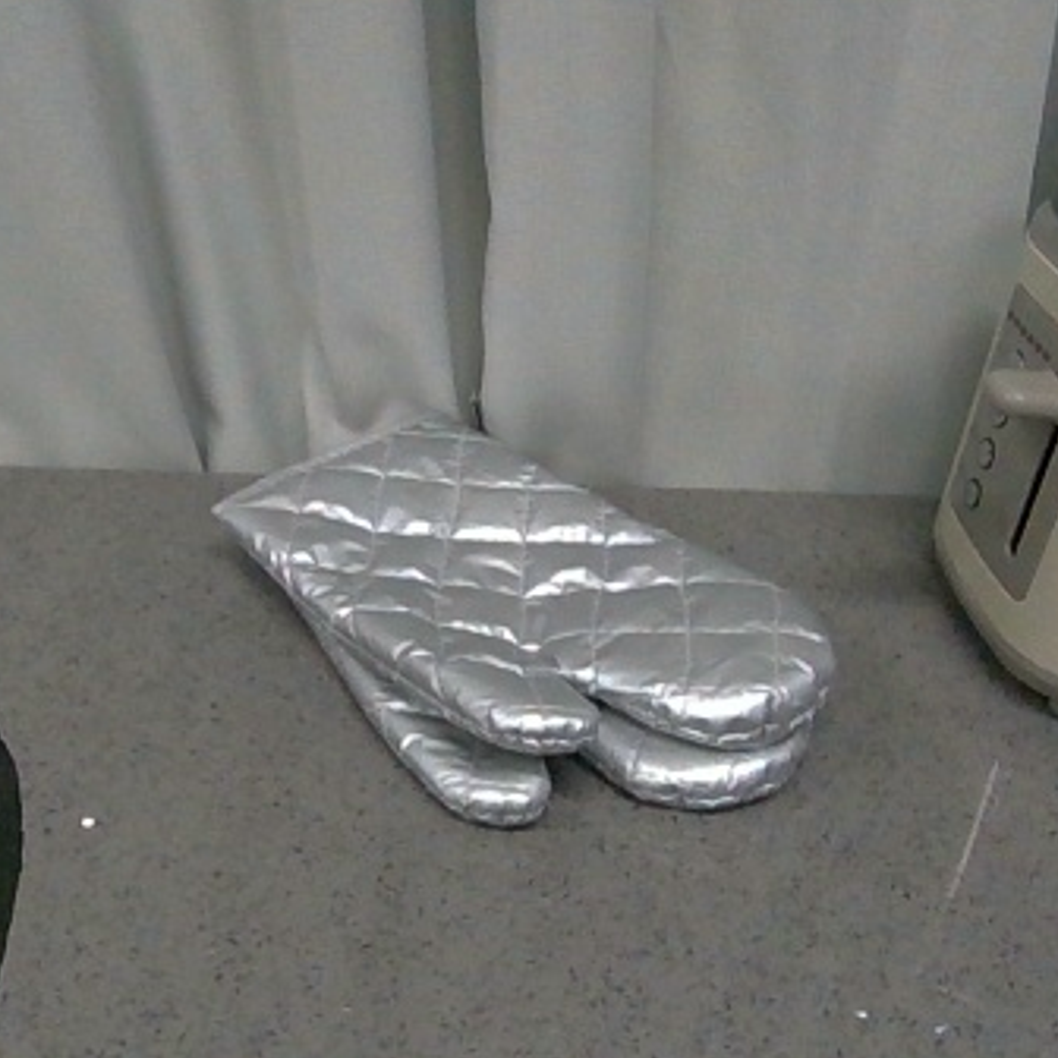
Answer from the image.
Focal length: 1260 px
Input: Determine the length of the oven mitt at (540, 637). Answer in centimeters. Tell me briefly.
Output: Roughly 28.4cm.
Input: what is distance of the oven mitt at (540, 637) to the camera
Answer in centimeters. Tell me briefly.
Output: 52.9cm, roughly.
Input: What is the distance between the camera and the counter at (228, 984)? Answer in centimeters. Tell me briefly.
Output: That's 41.6cm.
